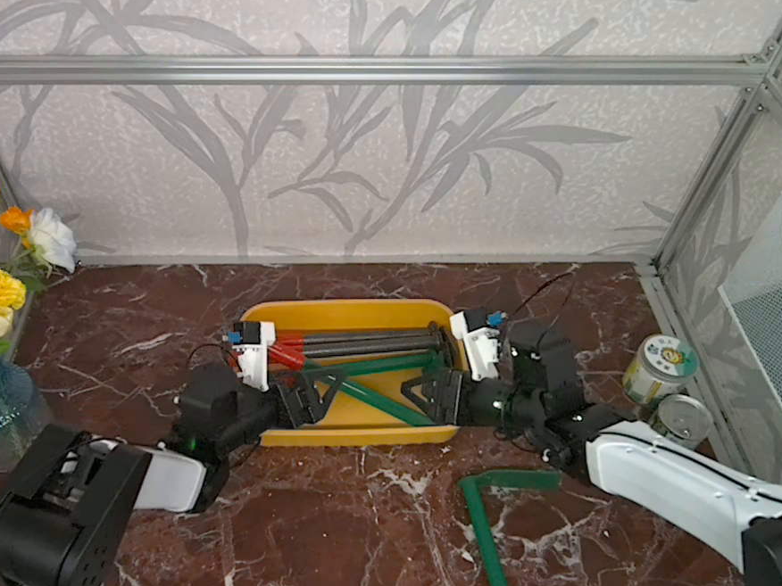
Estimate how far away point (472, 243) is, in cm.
125.4
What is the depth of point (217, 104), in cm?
102.9
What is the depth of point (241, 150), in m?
1.100
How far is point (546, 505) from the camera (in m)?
0.932
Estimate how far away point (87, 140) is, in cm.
107.6
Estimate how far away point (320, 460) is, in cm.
97.7
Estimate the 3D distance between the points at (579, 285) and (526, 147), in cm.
28.3
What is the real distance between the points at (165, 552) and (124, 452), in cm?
41.3
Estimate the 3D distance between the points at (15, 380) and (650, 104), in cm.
104.3
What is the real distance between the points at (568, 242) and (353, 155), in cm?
46.5
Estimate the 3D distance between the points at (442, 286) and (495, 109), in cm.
32.2
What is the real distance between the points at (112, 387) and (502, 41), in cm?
80.0
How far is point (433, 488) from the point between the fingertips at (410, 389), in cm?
17.8
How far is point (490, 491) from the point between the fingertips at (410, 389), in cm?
21.1
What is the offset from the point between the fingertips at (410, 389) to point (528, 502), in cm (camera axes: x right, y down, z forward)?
17.6, 16.8, 6.8
